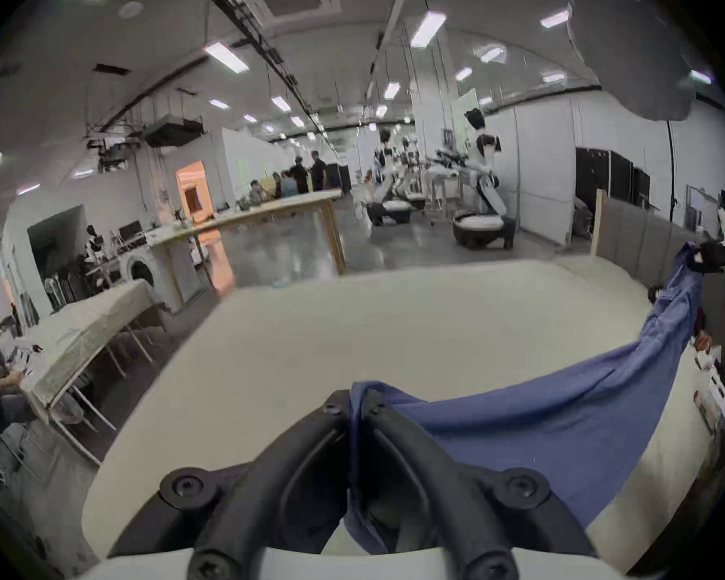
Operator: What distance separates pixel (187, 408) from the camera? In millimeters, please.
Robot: I'd say 415 millimeters.
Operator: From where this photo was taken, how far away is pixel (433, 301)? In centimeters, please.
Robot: 74.0 centimeters from the camera.
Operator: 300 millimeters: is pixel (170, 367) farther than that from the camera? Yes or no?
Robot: Yes.
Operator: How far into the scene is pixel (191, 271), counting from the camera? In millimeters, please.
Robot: I'd estimate 2072 millimeters.
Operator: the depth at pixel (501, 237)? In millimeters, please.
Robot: Somewhere near 2178 millimeters.
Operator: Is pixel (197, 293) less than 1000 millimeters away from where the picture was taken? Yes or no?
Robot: No.
